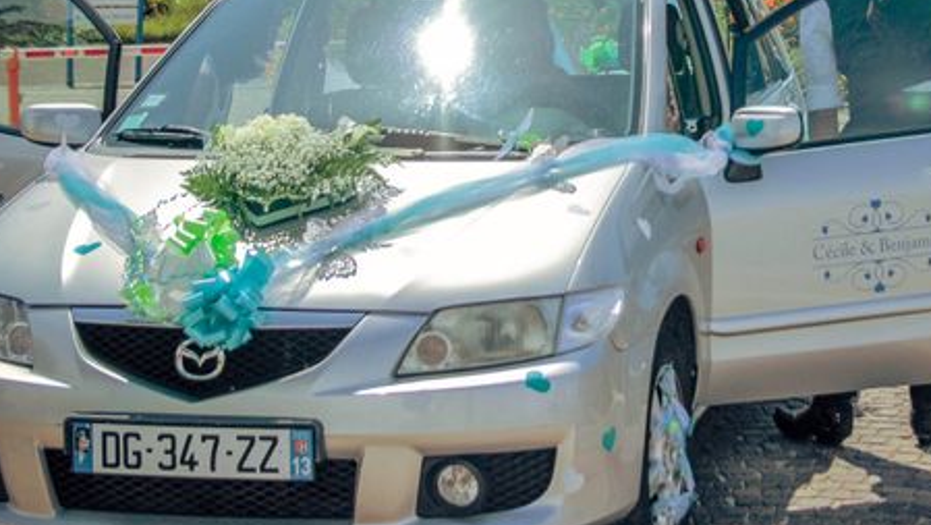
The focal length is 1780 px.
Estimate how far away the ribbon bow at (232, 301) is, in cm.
422.7
